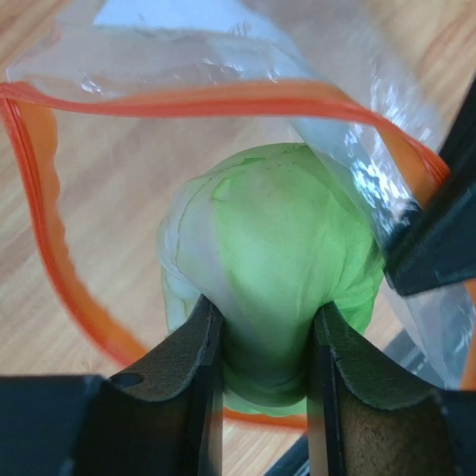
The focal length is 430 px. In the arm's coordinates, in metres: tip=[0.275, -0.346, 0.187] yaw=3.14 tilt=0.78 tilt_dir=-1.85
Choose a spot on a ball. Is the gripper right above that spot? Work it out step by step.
Ball: pixel (272, 268)
Where the gripper would land: (271, 296)
Gap right in the image ~ -0.008 m
Gap up in the image ~ 0.017 m
Image right, in the arm's axes = (cos(yaw), sin(yaw)) = (cos(3.14), sin(3.14)) = (-1.000, 0.002)
Image up, in the arm's axes = (-sin(yaw), cos(yaw)) = (-0.002, -1.000)
Move = gap right * image right + gap up * image up = -0.008 * (-1.000, 0.002) + 0.017 * (-0.002, -1.000) = (0.008, -0.017) m
Target = tip + move = (0.275, -0.346) + (0.008, -0.017) = (0.283, -0.363) m
Distance to move = sqrt(0.008**2 + (-0.017)**2) = 0.019 m
Lined up (within 0.02 m)? 0.019 < 0.02, so yes
